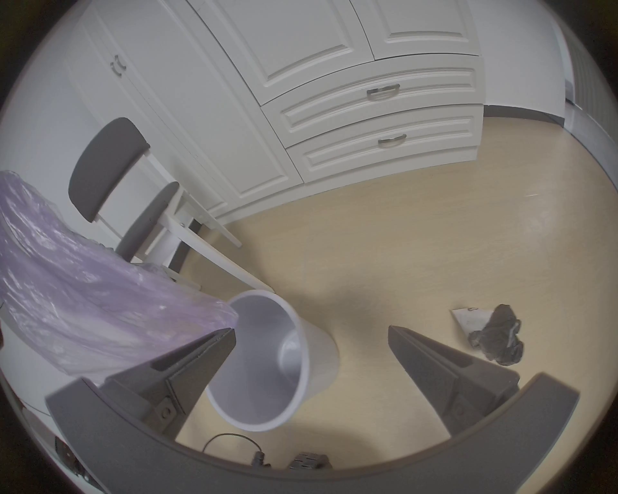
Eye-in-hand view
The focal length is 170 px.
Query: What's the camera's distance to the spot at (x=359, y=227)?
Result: 0.569 m
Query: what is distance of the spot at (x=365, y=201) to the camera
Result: 0.625 m
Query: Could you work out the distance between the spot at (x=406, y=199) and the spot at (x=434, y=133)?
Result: 0.283 m
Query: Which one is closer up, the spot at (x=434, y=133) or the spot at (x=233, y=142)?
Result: the spot at (x=434, y=133)
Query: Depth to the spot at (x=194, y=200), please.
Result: 0.573 m
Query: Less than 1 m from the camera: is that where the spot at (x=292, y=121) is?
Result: yes
